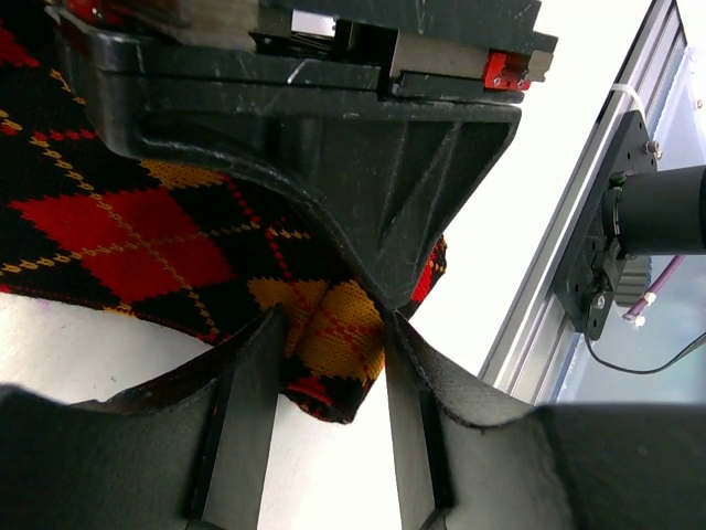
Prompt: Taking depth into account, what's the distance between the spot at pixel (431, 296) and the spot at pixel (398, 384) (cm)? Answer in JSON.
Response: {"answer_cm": 11.8}

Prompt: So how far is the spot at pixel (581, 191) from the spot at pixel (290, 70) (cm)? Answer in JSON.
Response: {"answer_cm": 30.5}

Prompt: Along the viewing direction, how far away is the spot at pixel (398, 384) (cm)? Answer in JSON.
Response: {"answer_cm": 10.6}

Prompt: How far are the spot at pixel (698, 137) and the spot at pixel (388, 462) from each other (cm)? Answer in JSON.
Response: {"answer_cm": 56.0}

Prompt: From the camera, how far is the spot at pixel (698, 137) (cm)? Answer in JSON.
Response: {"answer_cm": 51.0}

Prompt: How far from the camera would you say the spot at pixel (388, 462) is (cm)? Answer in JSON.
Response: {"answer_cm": 20.2}

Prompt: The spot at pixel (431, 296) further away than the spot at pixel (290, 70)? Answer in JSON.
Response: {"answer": true}

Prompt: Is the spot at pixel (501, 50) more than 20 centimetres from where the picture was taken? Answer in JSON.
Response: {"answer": false}

